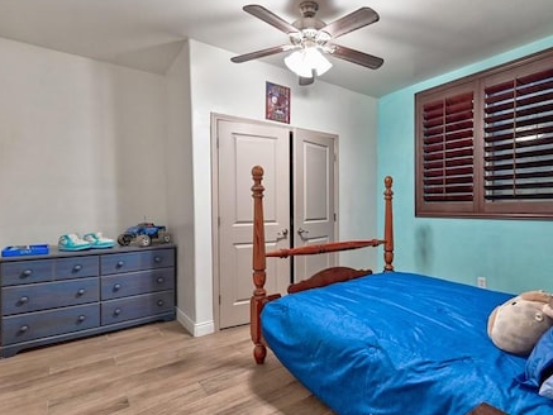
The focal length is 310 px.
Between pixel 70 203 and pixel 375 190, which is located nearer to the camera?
pixel 70 203

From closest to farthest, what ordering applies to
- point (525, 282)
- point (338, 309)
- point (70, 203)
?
1. point (338, 309)
2. point (525, 282)
3. point (70, 203)

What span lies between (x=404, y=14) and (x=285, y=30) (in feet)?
3.28

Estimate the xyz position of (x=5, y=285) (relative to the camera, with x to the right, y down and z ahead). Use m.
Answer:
(-2.06, 0.60, 2.67)

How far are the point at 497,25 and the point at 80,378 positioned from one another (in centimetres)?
405

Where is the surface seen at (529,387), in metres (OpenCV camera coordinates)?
(0.87, 0.62, 0.98)

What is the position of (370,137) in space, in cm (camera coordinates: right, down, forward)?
(127, -93, 407)

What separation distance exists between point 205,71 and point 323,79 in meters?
1.39

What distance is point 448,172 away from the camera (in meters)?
3.26

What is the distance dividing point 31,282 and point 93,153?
1309 mm

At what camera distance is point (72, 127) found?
3.29 m

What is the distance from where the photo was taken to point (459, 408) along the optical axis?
100cm

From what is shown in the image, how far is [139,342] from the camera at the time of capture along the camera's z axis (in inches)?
111

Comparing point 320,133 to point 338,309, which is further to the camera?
point 320,133

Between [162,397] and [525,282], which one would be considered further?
[525,282]

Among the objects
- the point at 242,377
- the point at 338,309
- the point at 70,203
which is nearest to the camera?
the point at 338,309

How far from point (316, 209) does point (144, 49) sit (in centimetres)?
232

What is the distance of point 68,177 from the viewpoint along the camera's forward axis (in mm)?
3284

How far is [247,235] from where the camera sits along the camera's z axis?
10.4 feet

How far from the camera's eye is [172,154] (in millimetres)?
3343

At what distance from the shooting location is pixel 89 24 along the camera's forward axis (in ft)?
8.83

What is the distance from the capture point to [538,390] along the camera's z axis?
37.7 inches

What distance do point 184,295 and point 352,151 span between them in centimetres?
256
